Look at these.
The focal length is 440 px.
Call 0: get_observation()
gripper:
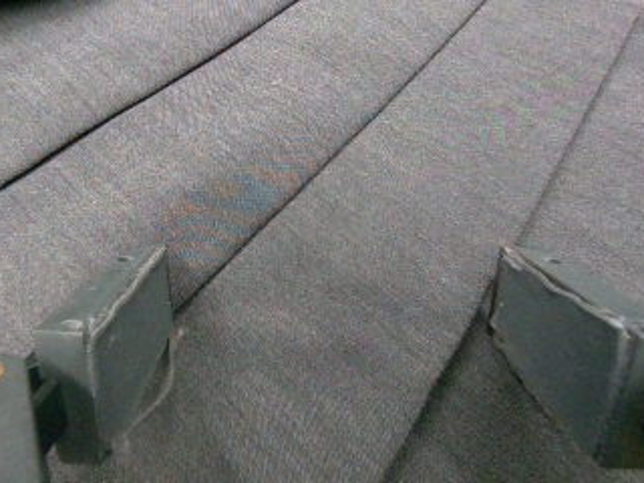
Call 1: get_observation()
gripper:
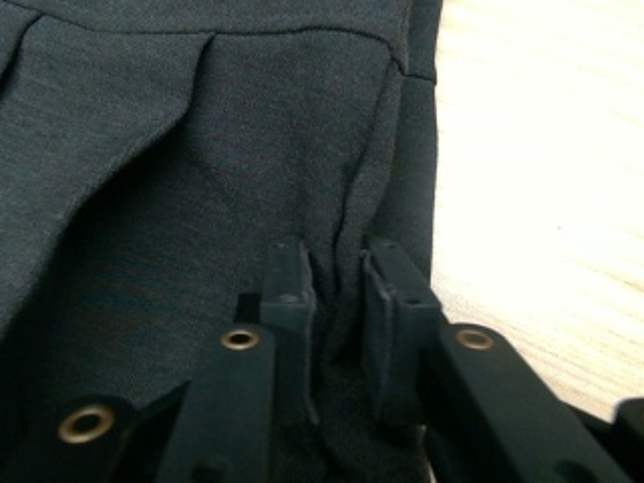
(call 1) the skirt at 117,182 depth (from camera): 105 mm
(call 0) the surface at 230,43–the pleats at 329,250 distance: 111 mm
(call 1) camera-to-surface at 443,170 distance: 129 mm
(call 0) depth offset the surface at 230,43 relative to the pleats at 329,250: 68 mm
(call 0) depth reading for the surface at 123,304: 66 mm
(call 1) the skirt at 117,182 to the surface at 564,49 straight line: 144 mm
